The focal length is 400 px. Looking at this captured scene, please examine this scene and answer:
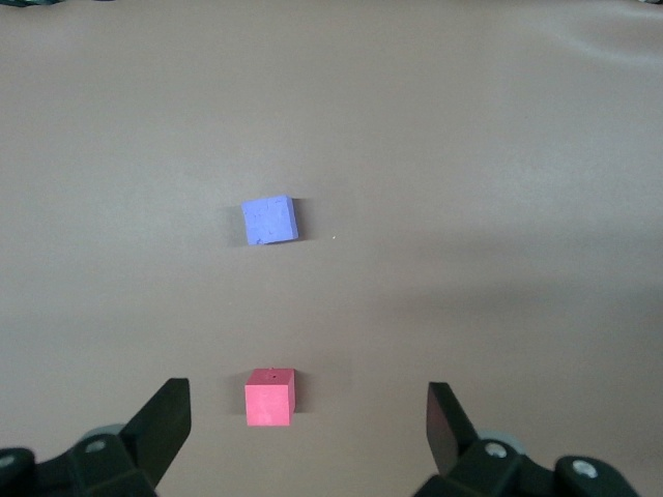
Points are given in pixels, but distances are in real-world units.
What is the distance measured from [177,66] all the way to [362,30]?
0.268 metres

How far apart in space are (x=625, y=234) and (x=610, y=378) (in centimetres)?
21.4

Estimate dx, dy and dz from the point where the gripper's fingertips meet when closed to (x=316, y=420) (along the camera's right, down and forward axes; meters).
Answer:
(-0.017, 0.193, 0.444)

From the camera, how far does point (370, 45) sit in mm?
563

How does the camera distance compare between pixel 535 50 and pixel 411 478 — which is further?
pixel 411 478

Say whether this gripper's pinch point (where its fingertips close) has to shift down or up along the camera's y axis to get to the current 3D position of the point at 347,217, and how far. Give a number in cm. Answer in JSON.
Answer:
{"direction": "up", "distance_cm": 11.3}

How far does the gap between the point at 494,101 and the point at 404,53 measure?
14.5cm

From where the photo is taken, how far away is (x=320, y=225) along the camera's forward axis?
584 millimetres

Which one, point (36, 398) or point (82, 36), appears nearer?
point (82, 36)

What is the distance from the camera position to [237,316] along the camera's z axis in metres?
0.598

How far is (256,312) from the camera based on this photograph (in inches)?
23.50

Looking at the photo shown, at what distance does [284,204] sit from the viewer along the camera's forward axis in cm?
52.8

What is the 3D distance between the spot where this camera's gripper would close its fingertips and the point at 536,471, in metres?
0.087

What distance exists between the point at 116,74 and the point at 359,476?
27.58 inches

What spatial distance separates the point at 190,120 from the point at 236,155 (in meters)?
0.084

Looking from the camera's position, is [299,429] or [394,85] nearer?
[394,85]

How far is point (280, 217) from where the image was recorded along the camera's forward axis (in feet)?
1.737

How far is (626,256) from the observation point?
0.577 m

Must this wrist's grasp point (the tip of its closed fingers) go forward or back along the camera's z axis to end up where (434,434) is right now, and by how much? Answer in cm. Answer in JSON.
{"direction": "back", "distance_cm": 2.0}

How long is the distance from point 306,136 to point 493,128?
0.267 m

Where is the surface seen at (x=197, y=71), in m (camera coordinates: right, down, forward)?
(-0.197, -0.260, 0.571)

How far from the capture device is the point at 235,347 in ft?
1.975

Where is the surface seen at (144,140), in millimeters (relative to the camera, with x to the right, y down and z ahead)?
(-277, -164, 581)

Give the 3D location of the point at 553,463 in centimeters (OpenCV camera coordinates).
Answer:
(33.2, 31.9, 60.3)

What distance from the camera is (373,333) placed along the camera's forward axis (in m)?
0.595
